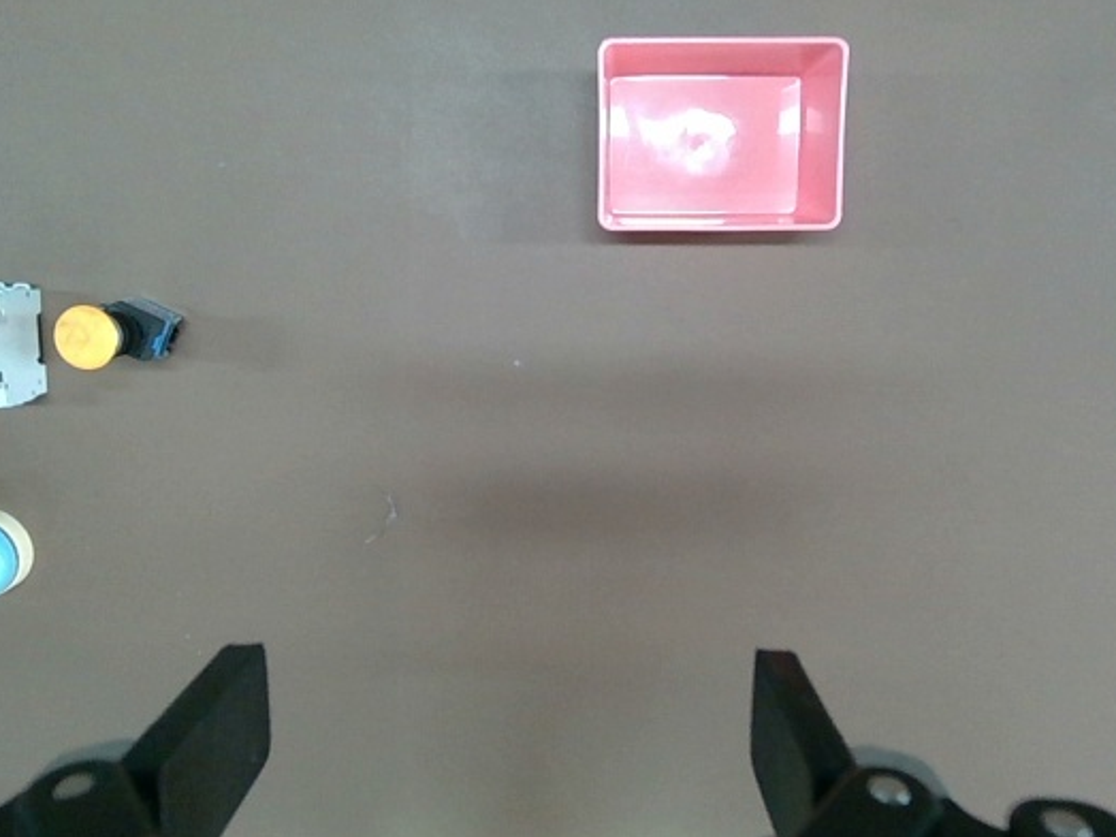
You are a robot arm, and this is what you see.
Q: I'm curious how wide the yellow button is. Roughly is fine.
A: 0.04 m
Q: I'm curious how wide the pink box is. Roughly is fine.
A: 0.15 m
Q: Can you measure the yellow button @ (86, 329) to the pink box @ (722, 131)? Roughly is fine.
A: 0.42 m
